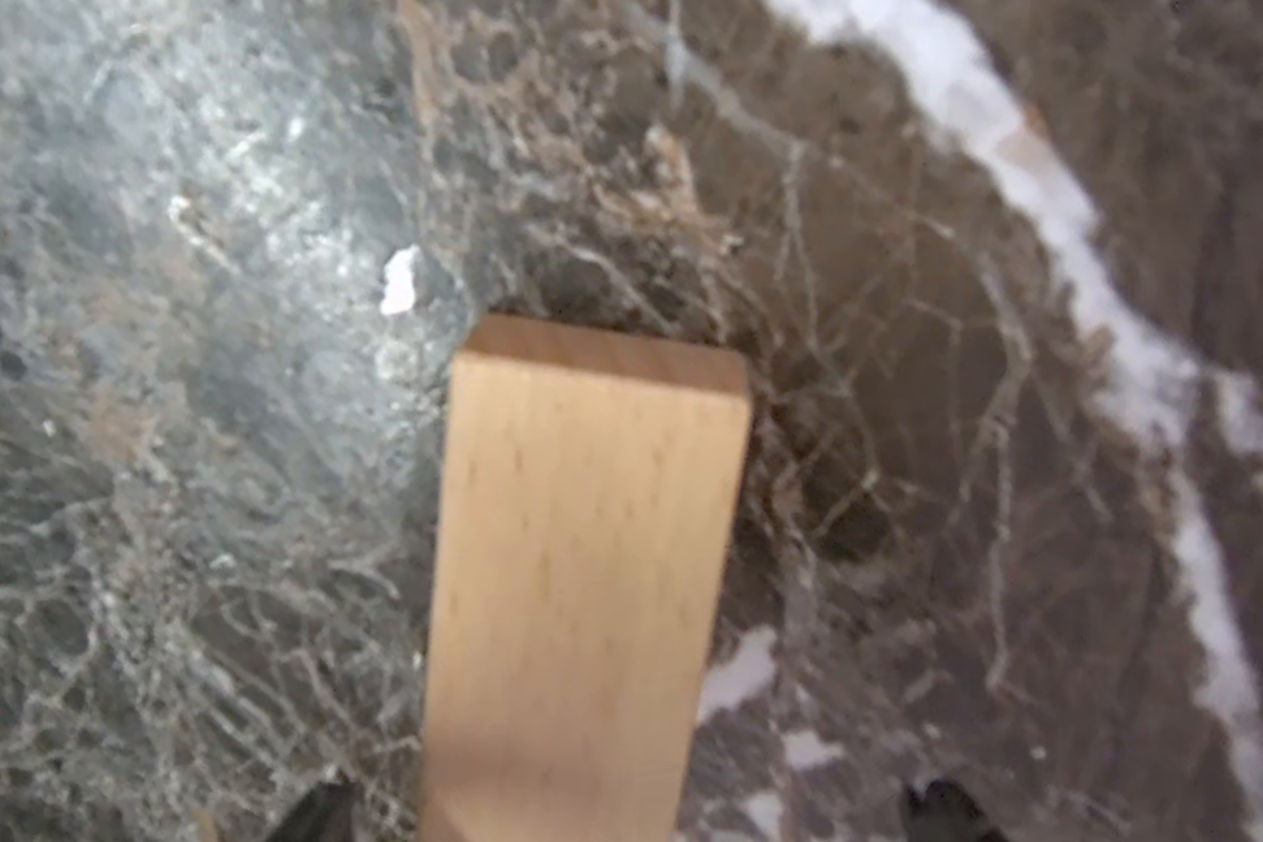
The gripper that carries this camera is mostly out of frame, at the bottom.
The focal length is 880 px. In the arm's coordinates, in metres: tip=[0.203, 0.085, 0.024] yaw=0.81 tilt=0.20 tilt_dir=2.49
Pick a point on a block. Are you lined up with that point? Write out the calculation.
Block: pixel (580, 638)
Going straight down, the gripper lands at: (632, 827)
Gap right in the image ≈ -0.006 m
Gap up in the image ≈ 0.022 m
Image right, in the arm's axes = (cos(yaw), sin(yaw)) = (cos(0.81), sin(0.81)) = (0.689, 0.724)
Image up, in the arm's axes = (-sin(yaw), cos(yaw)) = (-0.724, 0.689)
Move = gap right × image right + gap up × image up = -0.006 × (0.689, 0.724) + 0.022 × (-0.724, 0.689) = (-0.020, 0.011) m
Goal = tip + move = (0.203, 0.085) + (-0.020, 0.011) = (0.183, 0.096) m
Distance to move = √((-0.020)² + 0.011²) = 0.023 m
Lined up (within 0.02 m)? 0.023 ≥ 0.02, so no
